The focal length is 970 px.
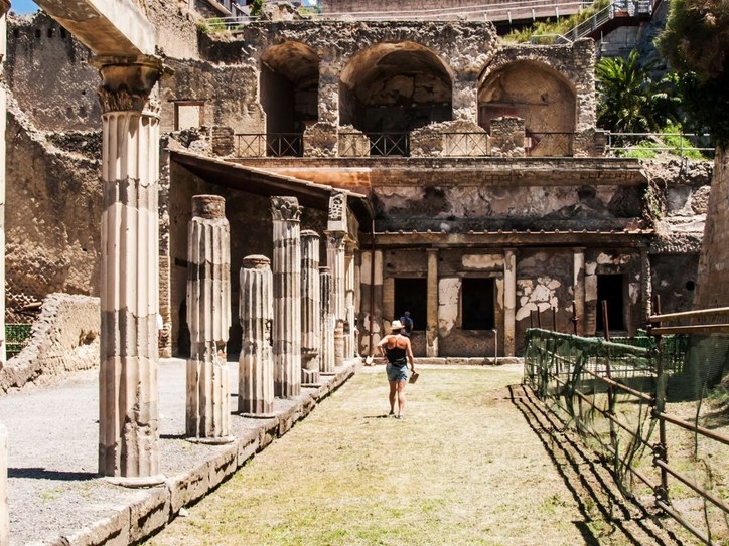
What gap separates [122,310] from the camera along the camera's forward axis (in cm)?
615

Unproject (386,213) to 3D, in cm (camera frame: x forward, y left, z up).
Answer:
(2260, -50, 139)

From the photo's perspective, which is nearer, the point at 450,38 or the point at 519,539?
the point at 519,539

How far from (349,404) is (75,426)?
508 centimetres

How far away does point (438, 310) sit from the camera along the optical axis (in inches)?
878

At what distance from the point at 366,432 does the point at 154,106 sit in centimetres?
511

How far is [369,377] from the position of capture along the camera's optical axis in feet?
59.8

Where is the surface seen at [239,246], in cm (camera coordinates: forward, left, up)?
(2253, 292, 61)

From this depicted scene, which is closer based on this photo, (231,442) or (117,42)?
(117,42)

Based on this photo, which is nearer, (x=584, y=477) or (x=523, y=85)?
(x=584, y=477)

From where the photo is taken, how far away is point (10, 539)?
4.43m

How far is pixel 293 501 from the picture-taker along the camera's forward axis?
274 inches

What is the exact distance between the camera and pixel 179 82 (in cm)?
2526

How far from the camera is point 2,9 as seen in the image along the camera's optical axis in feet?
13.6

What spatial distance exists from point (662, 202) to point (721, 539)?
18679 millimetres

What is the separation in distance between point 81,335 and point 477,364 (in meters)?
9.82

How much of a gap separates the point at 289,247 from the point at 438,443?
3.69m

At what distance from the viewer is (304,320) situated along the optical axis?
14.2 metres

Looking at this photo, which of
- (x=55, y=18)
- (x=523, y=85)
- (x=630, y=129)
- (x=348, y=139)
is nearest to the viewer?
(x=55, y=18)

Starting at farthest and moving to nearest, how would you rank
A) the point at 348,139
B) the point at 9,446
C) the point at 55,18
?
the point at 348,139 > the point at 9,446 > the point at 55,18

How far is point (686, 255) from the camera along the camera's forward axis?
74.1 ft

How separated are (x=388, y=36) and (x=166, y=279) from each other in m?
10.3

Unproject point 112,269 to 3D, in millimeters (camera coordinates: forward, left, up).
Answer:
(6201, 1619, 19)
